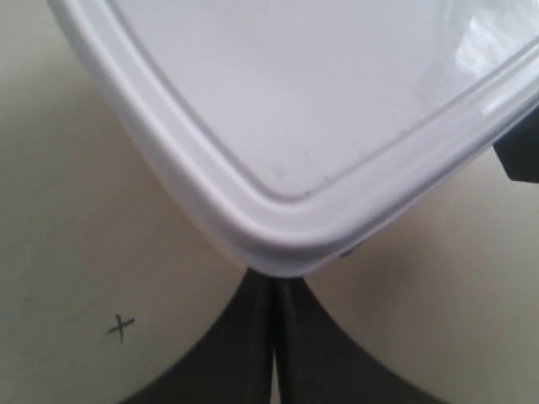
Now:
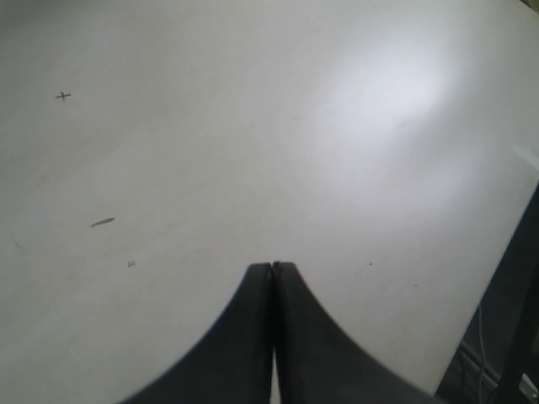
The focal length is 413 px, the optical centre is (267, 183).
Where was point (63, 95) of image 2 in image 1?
[121, 324]
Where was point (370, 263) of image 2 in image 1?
out of view
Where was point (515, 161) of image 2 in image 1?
out of view
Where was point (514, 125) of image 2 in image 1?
out of view
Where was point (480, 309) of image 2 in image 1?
out of view
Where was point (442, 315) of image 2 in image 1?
out of view
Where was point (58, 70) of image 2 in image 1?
[112, 250]
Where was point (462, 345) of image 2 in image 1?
out of view
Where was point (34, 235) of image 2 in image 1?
out of view
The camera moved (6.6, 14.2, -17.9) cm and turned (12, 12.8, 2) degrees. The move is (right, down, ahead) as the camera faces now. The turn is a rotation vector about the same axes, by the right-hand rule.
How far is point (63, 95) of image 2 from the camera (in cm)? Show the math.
In image 1: (121, 324)
Lens distortion: small
Without the rotation = (121, 324) rotated by (-12, -12.8, -2) degrees = (-10, 464)
Parallax in y = 464 - 95 = 369 px
Pixels from centre = 464 - 183 = 281 px
Depth = (focal length · move down - pixels from centre · move ahead) / parallax = (413 · 14.2 - 281 · (-17.9)) / 369 = (5864.6 - (-5029.9)) / 369 = 10894.5 / 369 = 29.5 cm
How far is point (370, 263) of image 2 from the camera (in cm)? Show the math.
In image 1: out of view, so can't triangulate
Depth ≈ 30.2 cm
